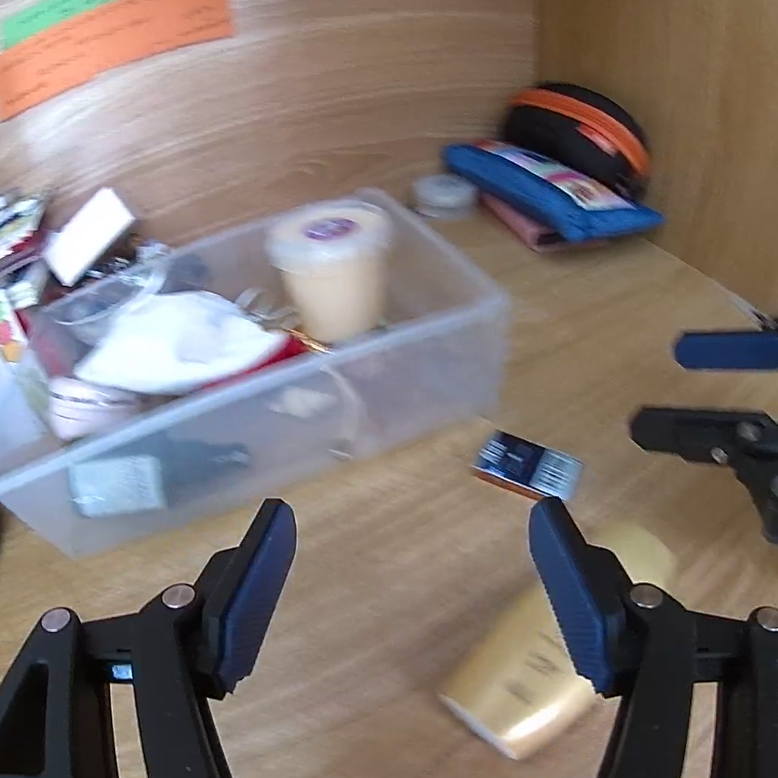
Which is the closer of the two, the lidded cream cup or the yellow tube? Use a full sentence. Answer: Between the lidded cream cup and the yellow tube, the one that comes first in depth is the yellow tube.
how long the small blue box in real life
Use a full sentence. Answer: The maximum extent of the small blue box is roughly 5.0cm.
